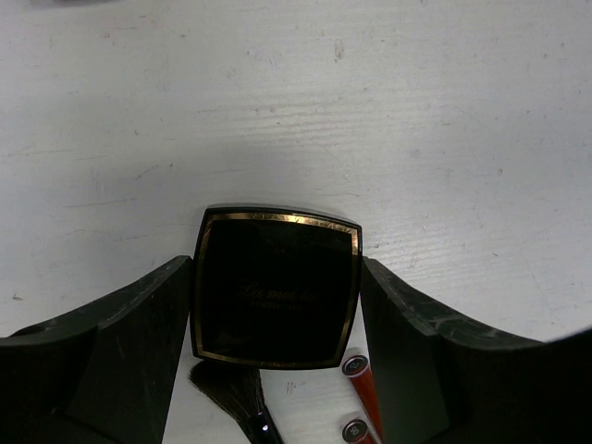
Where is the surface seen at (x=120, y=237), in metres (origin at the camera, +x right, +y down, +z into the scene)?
(-0.071, 0.005, 0.153)

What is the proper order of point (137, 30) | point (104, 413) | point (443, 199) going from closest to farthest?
point (104, 413) → point (137, 30) → point (443, 199)

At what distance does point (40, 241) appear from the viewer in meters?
0.150

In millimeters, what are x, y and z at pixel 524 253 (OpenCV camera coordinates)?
(112, 13, 171)

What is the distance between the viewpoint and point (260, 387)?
165 mm

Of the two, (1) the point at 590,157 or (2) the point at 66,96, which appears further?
(1) the point at 590,157

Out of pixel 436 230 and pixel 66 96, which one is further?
pixel 436 230

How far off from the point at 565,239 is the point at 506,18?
0.341 feet

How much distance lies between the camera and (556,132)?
0.532 feet

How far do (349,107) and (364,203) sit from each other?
0.042 m

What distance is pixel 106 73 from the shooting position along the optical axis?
0.142 metres

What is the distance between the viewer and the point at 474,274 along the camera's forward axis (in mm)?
170

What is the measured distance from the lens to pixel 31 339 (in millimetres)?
67

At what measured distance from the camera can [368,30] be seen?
0.485 ft

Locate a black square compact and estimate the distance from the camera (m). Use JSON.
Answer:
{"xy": [276, 288], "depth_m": 0.142}

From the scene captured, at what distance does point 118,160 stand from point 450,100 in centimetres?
14.2

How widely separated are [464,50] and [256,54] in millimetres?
88

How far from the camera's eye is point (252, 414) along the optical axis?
0.536 feet
